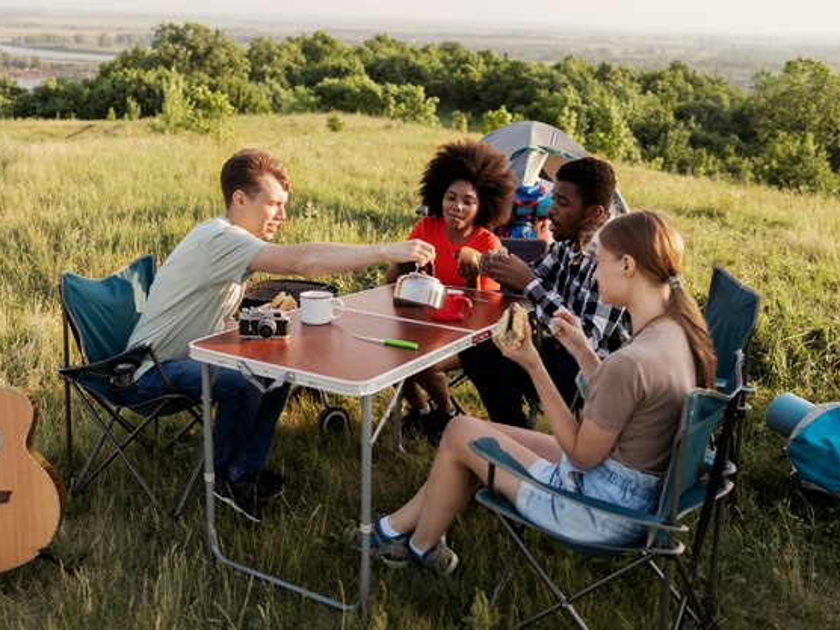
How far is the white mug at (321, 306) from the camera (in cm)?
323.0
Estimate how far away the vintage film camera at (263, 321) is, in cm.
297.7
